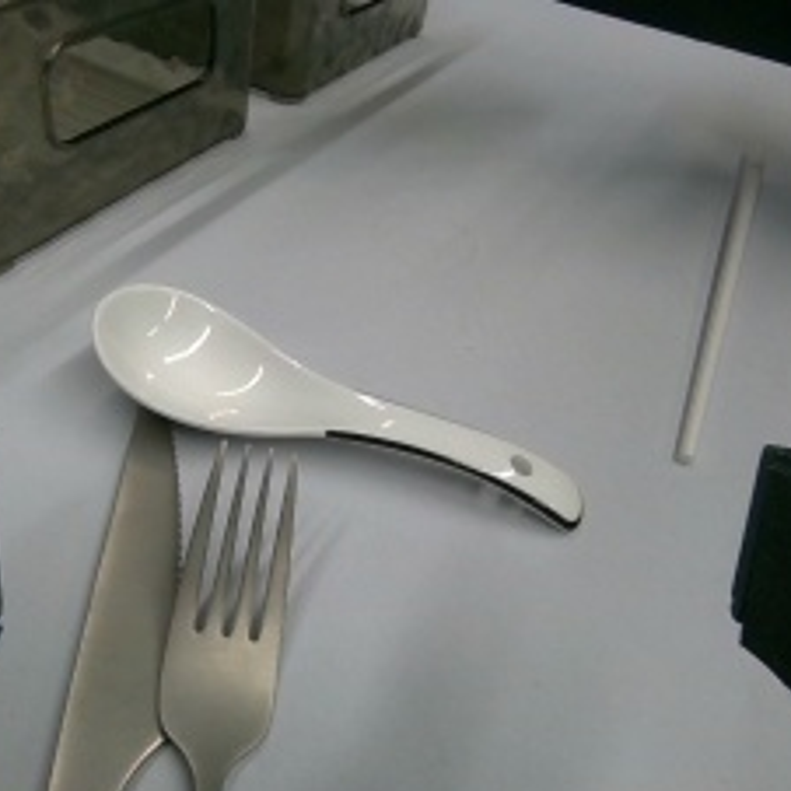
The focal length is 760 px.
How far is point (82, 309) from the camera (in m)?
0.23
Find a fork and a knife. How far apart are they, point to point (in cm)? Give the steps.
Fork: pixel (218, 691), depth ≈ 15.3 cm
Knife: pixel (110, 719), depth ≈ 14.7 cm
Offset in the image plane ≈ 2.1 cm
Depth offset = 15.3 - 14.7 = 0.6 cm
Distance = sqrt(offset in the image plane^2 + depth offset^2) = sqrt(2.1^2 + 0.6^2) = 2.2 cm
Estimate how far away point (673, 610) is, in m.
0.18
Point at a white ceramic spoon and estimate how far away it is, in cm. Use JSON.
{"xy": [180, 355], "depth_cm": 20.7}
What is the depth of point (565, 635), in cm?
17.5
